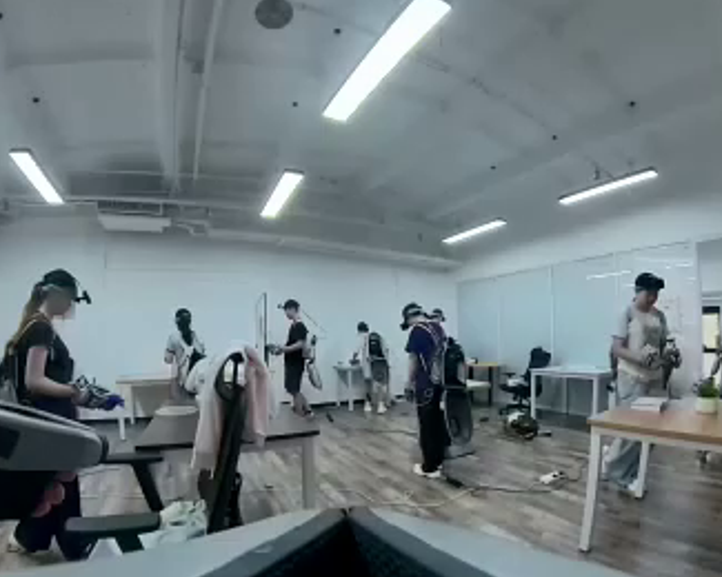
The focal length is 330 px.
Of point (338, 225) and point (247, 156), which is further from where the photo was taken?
point (338, 225)

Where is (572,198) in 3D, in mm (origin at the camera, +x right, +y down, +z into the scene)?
(2575, -1170, 3787)

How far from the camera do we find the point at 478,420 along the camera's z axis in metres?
4.41

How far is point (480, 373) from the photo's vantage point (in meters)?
5.87

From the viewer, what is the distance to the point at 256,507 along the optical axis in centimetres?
201.8

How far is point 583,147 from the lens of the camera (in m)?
3.86

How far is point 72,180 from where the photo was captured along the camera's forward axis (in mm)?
3885

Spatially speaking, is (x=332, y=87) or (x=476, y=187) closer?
(x=332, y=87)

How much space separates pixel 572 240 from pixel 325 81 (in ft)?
13.78

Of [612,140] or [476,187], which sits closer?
[612,140]

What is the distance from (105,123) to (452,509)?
16.393ft

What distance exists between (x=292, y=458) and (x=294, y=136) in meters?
3.78

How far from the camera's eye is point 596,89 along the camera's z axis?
3.09 m

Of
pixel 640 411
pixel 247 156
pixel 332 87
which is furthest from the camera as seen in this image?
pixel 247 156

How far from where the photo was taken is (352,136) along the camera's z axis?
13.868ft

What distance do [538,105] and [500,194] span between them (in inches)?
80.56

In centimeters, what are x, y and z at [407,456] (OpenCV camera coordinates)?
(48.2, 167.4, 308.6)

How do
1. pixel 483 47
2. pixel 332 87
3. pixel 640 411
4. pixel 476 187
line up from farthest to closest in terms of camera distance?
pixel 476 187
pixel 332 87
pixel 483 47
pixel 640 411

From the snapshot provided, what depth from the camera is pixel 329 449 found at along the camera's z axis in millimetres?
3369

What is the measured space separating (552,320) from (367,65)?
468.9cm

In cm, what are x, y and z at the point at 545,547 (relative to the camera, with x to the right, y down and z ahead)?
(104.9, 139.0, 139.0)

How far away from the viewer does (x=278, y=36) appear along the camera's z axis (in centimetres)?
260.9

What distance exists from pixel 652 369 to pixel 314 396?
4.73 meters
